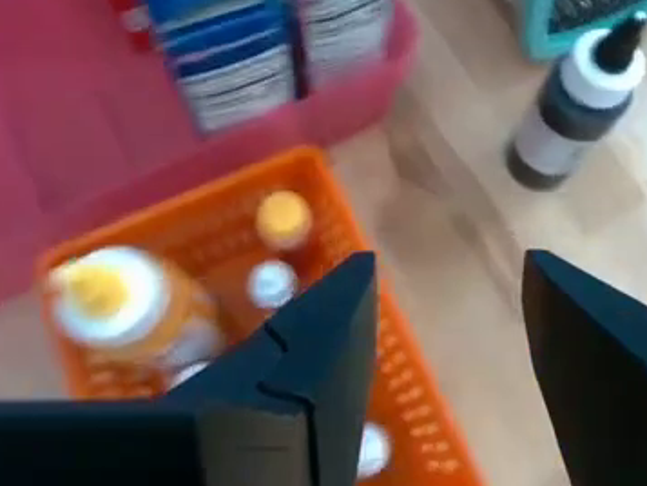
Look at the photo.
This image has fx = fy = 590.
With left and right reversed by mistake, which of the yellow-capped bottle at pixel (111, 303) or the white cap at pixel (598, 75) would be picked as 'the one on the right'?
The yellow-capped bottle
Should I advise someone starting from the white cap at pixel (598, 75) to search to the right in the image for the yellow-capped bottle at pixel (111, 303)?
No
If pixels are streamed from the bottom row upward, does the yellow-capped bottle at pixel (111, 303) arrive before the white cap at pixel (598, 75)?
Yes
